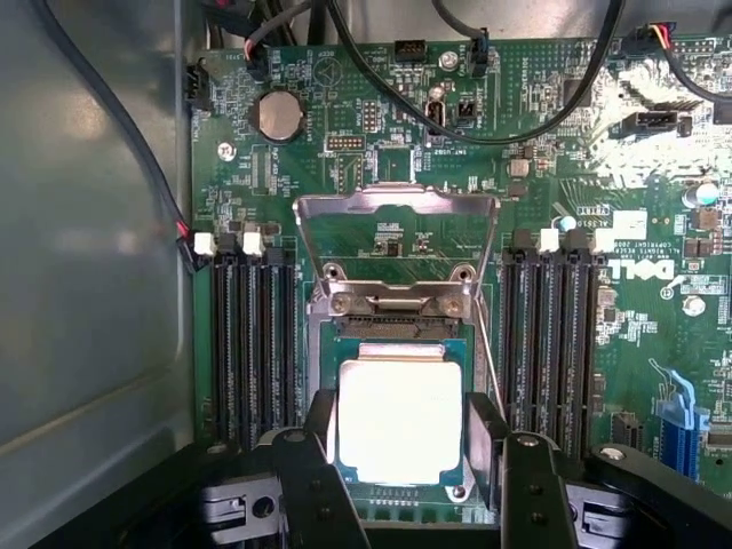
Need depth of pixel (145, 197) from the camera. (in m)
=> It's 0.17 m away.
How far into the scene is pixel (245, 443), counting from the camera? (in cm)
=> It's roughly 20 cm from the lens.
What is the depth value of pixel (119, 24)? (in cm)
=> The depth is 15 cm.
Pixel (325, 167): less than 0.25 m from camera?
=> yes
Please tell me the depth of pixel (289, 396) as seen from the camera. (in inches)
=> That's 8 in.
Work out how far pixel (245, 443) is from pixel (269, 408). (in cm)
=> It's about 2 cm.
